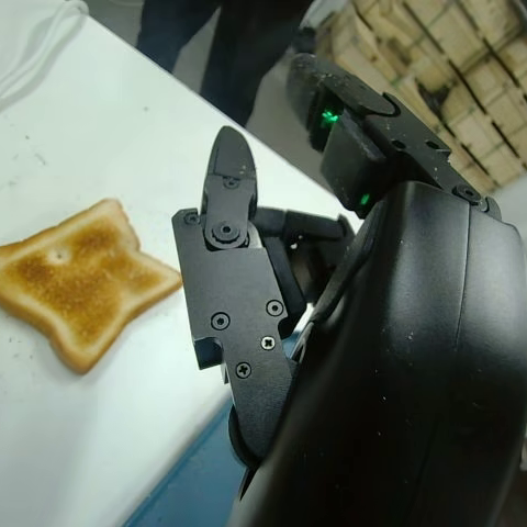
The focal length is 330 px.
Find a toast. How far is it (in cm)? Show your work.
Location: (73, 281)
Edges: (22, 320), (130, 222)
Size in the image = √((130 - 22)² + (320 - 222)²) = 146 px
Physical size ≈ 9.9 cm
Depth = focal length × physical size / size in the image = 330 × 9.9 / 146 = 22.4 cm
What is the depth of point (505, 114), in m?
2.569
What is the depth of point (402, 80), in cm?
262.6
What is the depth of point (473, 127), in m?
2.686
